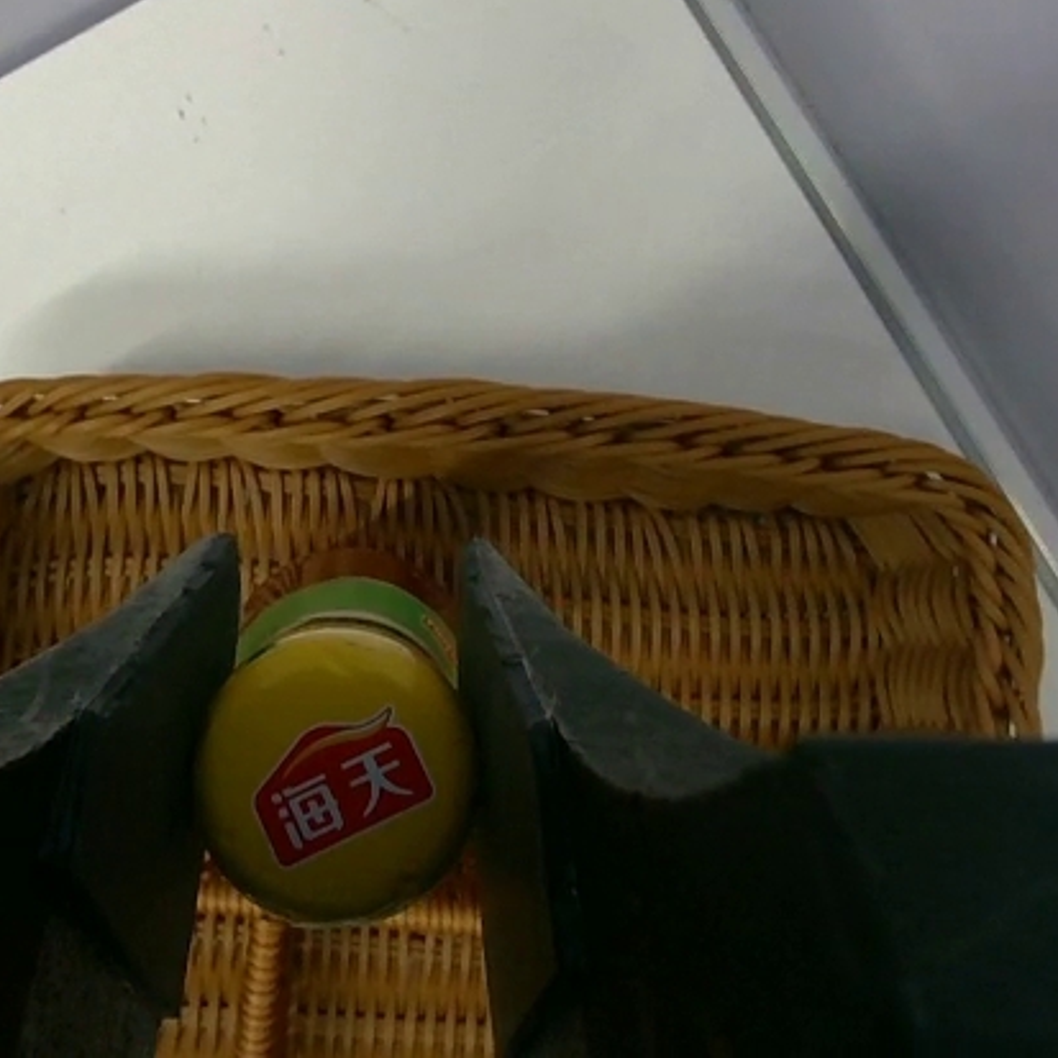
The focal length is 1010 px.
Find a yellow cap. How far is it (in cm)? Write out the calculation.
Pixel: (336, 764)
Opposite edges: (335, 626), (335, 920)
Size in the image = 920 − 626 = 294 px
Real size ≈ 3.2 cm
Distance from the camera = focal length × real size / size in the image = 1010 × 3.2 / 294 = 11.0 cm
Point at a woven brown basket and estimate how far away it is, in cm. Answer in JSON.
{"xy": [803, 577], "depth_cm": 30.0}
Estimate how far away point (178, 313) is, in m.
0.31
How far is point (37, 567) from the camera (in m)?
0.30
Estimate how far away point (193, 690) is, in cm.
11.3
